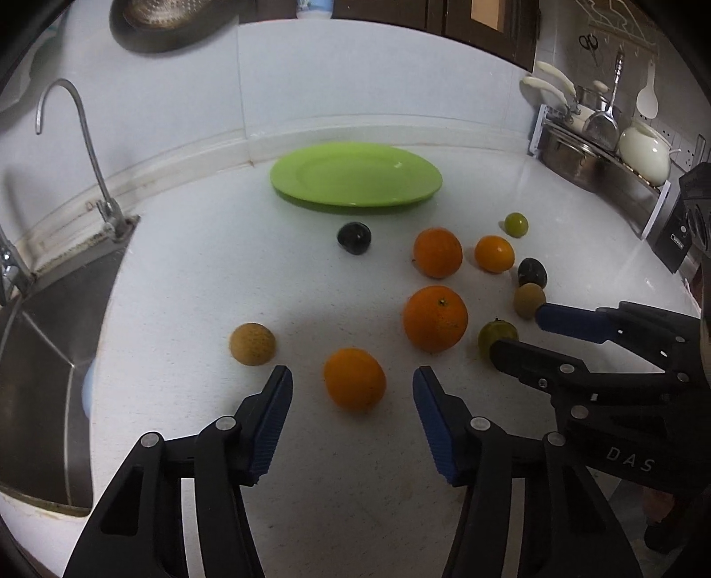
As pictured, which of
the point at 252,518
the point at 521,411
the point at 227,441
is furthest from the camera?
the point at 521,411

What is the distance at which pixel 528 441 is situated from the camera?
0.064 metres

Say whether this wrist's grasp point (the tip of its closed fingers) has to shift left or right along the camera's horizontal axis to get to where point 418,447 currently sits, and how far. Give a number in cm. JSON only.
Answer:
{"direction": "right", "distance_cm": 3.5}

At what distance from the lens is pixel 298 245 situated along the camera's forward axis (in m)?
0.235

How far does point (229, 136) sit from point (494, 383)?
46.5 cm

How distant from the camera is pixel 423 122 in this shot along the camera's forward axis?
0.441 m

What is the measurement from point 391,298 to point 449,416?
0.126 meters

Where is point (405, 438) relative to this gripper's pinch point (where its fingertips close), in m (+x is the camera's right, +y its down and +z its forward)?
(0.028, 0.038, 0.001)

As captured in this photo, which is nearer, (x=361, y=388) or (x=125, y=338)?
(x=361, y=388)

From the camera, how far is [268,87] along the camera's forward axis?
1.012 feet

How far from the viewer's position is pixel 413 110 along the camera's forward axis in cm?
42.1

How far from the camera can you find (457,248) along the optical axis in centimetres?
19.2

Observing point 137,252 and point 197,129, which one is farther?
point 197,129

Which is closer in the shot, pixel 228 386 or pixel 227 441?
pixel 227 441

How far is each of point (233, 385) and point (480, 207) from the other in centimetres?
32.5

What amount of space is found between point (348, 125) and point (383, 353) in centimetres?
40.8

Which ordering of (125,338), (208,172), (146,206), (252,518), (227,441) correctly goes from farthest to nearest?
(208,172)
(146,206)
(125,338)
(252,518)
(227,441)

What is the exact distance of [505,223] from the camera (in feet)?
0.872

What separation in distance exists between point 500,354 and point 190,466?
5.52 inches

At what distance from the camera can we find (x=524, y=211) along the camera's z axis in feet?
1.025

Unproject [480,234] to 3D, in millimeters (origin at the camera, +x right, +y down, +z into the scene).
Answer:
(136, -72, 261)

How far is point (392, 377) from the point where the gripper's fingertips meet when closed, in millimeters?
36

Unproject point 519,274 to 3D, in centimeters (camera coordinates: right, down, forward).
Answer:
(14.6, -2.4, 20.7)

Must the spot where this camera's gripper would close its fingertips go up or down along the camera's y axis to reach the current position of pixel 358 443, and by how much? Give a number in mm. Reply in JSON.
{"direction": "down", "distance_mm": 39}

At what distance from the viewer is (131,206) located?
31.5cm

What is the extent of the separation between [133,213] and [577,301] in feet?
1.903

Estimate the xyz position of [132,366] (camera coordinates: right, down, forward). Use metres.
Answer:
(-0.160, 0.047, 0.148)
